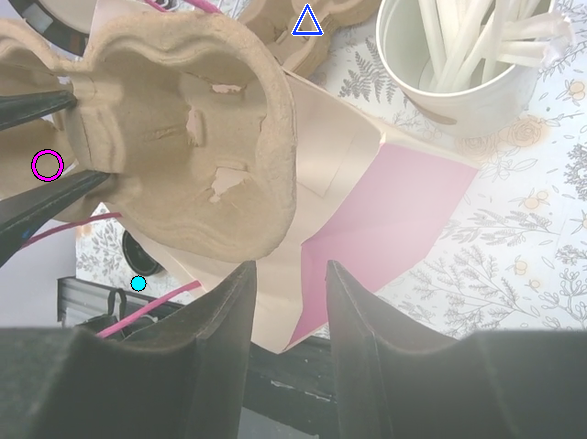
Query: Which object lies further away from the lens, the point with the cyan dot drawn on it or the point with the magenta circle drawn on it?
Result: The point with the cyan dot drawn on it
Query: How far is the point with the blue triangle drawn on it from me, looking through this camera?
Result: 370 mm
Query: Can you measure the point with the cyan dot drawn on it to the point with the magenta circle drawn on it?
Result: 445 mm
